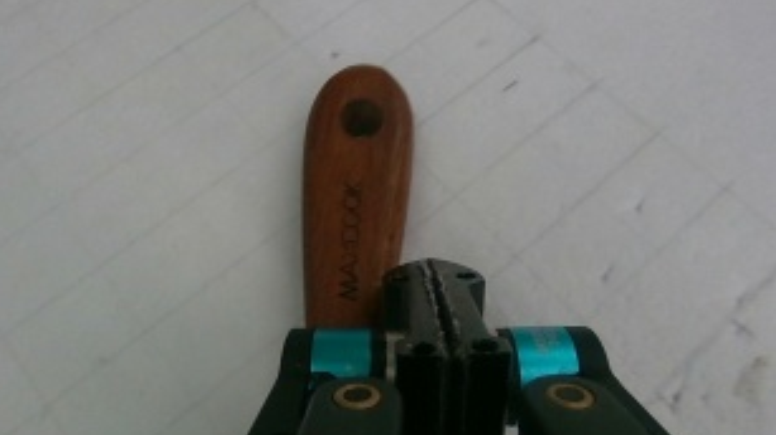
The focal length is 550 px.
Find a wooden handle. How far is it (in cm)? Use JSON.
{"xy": [357, 196], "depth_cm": 11.1}
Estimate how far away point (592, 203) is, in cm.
12.3
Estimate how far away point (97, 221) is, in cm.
12.4
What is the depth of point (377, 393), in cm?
6.9
